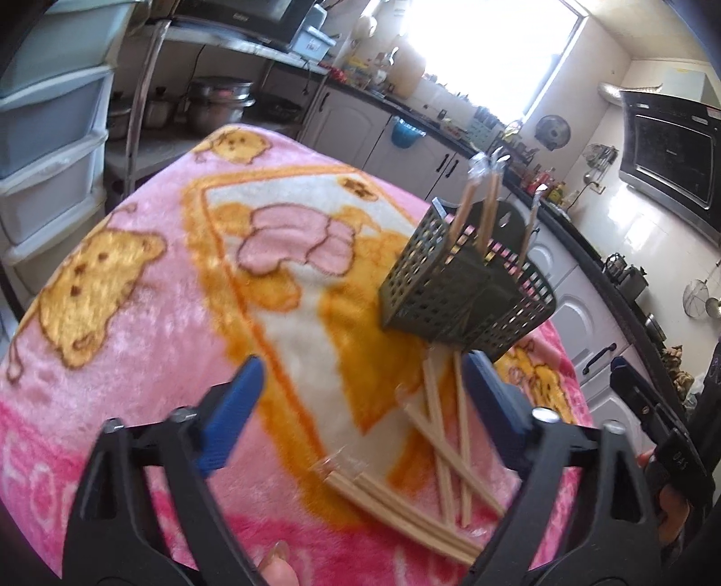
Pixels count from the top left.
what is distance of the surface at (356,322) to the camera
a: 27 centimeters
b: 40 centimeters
a: 27 centimeters

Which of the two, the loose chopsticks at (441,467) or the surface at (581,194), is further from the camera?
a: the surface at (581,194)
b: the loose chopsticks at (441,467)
a: the surface at (581,194)

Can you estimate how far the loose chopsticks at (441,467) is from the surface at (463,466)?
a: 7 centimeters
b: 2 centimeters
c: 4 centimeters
b: 2 centimeters

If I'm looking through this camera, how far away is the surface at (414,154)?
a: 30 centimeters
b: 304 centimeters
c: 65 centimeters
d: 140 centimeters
d: 140 centimeters

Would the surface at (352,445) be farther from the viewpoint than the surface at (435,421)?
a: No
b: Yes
a: No

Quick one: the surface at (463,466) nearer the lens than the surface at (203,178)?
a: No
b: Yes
b: Yes

